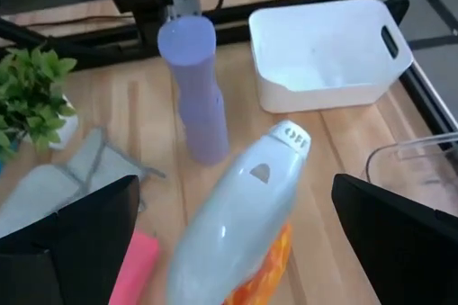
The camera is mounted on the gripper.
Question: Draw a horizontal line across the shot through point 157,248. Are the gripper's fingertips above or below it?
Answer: above

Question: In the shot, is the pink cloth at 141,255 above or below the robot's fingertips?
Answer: below

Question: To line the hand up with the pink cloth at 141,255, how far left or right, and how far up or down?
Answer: left: 9.0 centimetres, down: 16.9 centimetres

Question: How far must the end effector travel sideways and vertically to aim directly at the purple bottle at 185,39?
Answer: left: 3.5 centimetres, up: 4.9 centimetres

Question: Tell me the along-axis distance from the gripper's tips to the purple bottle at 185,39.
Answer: 16.0 centimetres

